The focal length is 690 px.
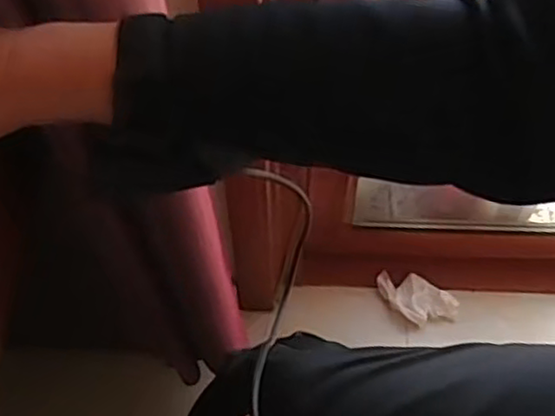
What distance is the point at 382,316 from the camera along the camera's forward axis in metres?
1.145

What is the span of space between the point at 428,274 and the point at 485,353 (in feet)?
2.301

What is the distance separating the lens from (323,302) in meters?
1.163

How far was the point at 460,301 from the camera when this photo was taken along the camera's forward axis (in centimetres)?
116.2

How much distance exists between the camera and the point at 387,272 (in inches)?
46.16

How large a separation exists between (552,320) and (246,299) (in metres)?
0.515

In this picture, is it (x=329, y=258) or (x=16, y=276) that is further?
(x=329, y=258)

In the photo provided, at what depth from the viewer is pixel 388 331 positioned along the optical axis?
114.1cm

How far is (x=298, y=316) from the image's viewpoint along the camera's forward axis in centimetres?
115.2

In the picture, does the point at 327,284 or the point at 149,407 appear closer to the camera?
the point at 149,407

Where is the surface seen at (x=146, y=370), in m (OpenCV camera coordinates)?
(-0.206, 0.257, 1.086)

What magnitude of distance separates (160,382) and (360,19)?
0.845m

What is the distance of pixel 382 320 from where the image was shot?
1144 mm

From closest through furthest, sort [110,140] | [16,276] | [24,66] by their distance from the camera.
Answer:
1. [24,66]
2. [110,140]
3. [16,276]

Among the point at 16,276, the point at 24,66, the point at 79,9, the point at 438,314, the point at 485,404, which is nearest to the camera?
the point at 24,66

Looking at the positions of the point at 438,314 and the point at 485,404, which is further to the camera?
the point at 438,314

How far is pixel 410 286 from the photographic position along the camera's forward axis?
1.166 meters

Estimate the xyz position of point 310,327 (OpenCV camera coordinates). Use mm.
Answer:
(55, 197, 1138)

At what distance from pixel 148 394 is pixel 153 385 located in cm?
1.6

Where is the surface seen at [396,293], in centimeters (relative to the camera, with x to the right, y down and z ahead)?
(19.9, 14.3, 115.4)

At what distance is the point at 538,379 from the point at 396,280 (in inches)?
27.91

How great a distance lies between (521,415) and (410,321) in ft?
2.314

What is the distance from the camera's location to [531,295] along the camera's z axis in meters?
1.173
